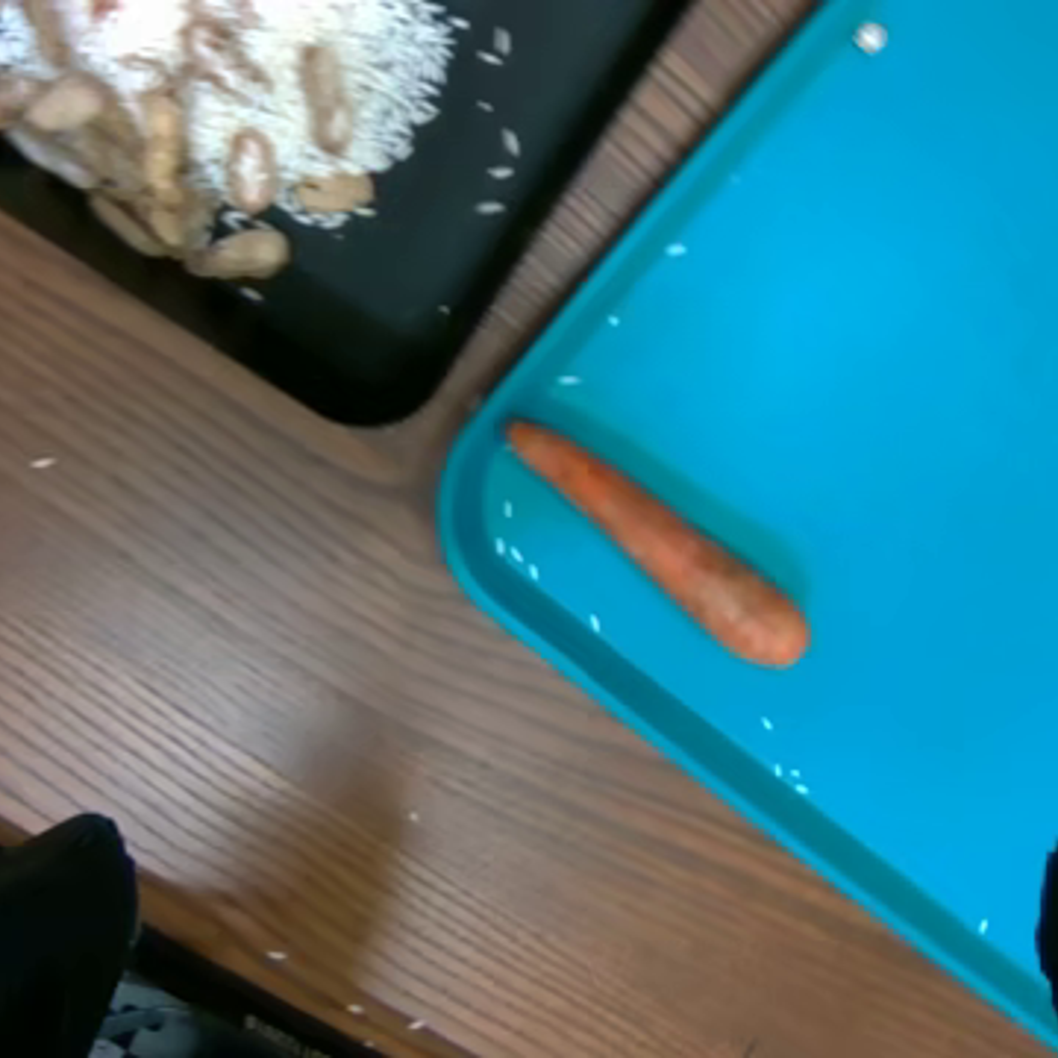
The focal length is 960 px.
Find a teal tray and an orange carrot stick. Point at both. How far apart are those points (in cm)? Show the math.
Teal tray: pixel (1021, 339), depth: about 33.0 cm
Orange carrot stick: pixel (721, 592), depth: about 31.5 cm
Gap in the image plane: about 13.7 cm
Depth gap = 33.0 - 31.5 = 1.5 cm
Straight-line distance = sqrt(gap in the image plane^2 + depth gap^2) = sqrt(13.7^2 + 1.5^2) = 13.8 cm
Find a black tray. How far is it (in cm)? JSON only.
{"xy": [357, 324], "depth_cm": 30.8}
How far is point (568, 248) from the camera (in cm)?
31.0
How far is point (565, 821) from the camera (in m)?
0.369
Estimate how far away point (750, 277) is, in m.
0.315
